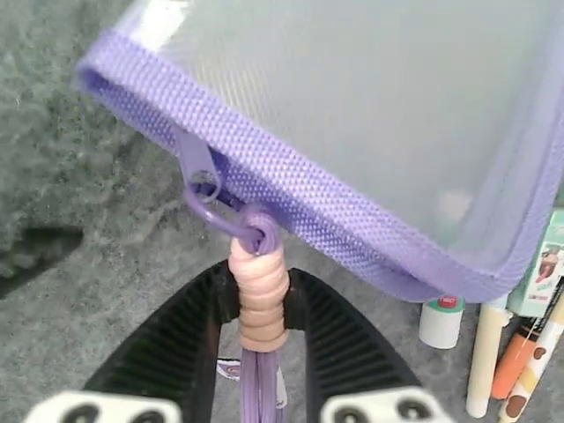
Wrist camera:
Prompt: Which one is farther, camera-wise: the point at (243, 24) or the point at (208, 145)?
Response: point at (243, 24)

